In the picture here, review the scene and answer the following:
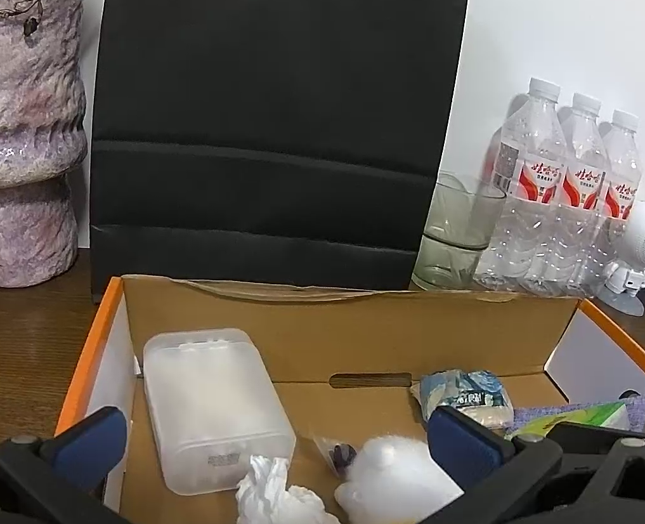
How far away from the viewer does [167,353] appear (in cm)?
23.8

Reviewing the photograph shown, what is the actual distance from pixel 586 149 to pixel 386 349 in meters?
0.334

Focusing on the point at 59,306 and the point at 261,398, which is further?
the point at 59,306

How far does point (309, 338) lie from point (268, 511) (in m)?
0.136

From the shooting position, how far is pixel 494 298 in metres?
0.308

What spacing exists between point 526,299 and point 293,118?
0.206 meters

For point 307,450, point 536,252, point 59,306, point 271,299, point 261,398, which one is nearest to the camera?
point 261,398

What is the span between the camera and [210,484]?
20.6cm

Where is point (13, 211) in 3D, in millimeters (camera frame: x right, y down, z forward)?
(-243, -44, 317)

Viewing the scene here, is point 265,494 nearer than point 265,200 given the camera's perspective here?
Yes

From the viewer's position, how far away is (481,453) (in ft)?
0.353

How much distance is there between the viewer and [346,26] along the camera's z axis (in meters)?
0.302

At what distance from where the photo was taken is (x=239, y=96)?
31.2 cm

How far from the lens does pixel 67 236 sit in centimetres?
37.1

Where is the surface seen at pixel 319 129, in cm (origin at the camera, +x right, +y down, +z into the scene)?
(-0.1, -9.5, 32.8)

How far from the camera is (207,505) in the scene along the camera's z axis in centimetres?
20.1

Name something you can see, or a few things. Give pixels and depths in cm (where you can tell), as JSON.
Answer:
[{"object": "cardboard box", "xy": [344, 326], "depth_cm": 28.9}, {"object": "black paper bag", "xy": [274, 122], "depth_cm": 32.3}, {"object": "clear plastic container", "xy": [214, 408]}, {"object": "white plush toy", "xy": [396, 480], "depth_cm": 18.1}, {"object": "small clear packet", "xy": [338, 448]}]

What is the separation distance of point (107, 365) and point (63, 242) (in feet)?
0.712
